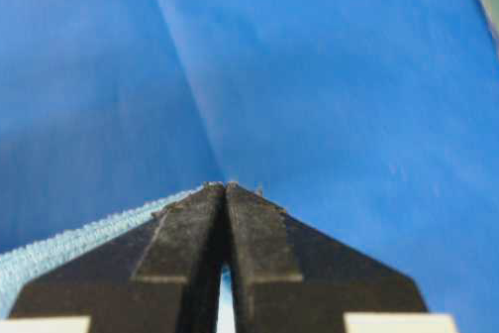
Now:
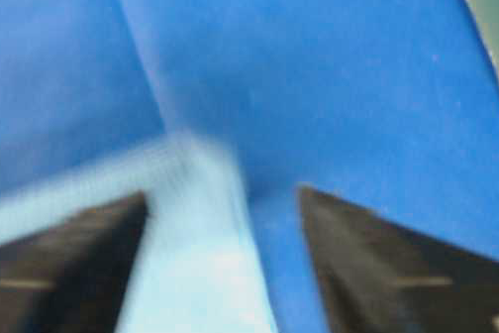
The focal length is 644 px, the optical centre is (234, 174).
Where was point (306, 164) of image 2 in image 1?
[310, 97]
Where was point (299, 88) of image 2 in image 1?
[302, 29]
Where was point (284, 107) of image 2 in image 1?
[288, 46]
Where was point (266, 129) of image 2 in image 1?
[272, 66]
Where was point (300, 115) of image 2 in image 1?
[303, 53]
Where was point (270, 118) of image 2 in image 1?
[276, 56]
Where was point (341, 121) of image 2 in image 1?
[341, 57]
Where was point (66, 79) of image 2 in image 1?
[86, 26]
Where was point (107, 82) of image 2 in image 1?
[124, 27]
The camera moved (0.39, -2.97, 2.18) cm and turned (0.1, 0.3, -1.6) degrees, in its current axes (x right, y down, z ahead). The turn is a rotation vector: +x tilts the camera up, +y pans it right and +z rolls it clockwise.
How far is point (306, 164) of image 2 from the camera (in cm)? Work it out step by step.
In image 1: (310, 97)
Lens distortion: small
Corrected for the turn = (310, 97) rotated by (-0.1, -0.3, 1.6) degrees = (309, 100)
Parallax in y = 100 - 164 = -64 px
Pixels from centre = 100 - 174 = -74 px
Depth = (focal length * move down - pixels from centre * move ahead) / parallax = (644 * (-2.97) - (-74) * 2.18) / (-64) = (-1912.68 - (-161.32)) / (-64) = -1751.36 / (-64) = 27.4 cm
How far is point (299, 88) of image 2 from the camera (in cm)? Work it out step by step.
In image 1: (302, 29)
Lens distortion: small
Corrected for the turn = (302, 29) rotated by (-0.1, -0.3, 1.6) degrees = (303, 32)
Parallax in y = 32 - 88 = -56 px
Pixels from centre = 32 - 174 = -142 px
Depth = (focal length * move down - pixels from centre * move ahead) / parallax = (644 * (-2.97) - (-142) * 2.18) / (-56) = (-1912.68 - (-309.56)) / (-56) = -1603.12 / (-56) = 28.6 cm
